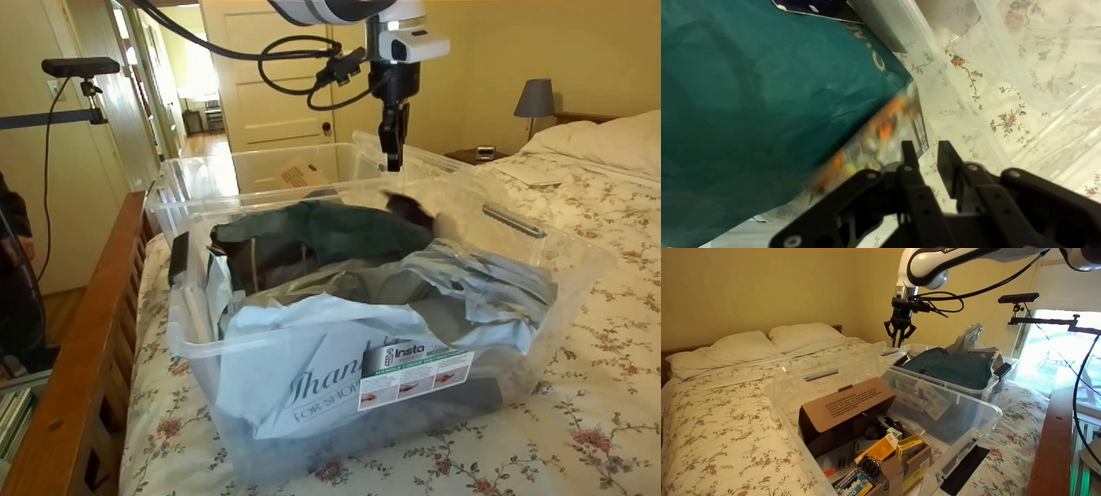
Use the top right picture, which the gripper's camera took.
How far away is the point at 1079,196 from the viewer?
104 mm

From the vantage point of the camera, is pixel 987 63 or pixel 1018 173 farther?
pixel 987 63

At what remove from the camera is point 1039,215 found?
0.359ft

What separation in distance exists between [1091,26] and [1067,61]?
74 millimetres

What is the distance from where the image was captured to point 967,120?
0.493m

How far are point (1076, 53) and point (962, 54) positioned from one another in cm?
23.4

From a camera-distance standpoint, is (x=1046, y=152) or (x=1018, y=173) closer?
(x=1018, y=173)

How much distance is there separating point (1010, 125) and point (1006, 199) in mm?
464

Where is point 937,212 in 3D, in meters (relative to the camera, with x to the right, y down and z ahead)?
(0.019, 0.030, 0.088)

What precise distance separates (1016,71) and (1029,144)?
156 mm

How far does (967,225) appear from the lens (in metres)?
0.091

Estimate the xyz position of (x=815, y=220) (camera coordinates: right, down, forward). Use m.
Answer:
(-0.024, 0.034, 0.090)

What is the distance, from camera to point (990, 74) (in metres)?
0.474

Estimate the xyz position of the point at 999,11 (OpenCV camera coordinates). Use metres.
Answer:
(0.203, -0.200, 0.441)

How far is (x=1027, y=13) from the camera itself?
44.9cm

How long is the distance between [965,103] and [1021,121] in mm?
131

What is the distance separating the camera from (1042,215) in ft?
0.355

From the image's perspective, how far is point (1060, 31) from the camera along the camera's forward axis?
0.468 m

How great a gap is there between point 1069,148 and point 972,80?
0.269 metres

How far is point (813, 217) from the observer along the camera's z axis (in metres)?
0.092
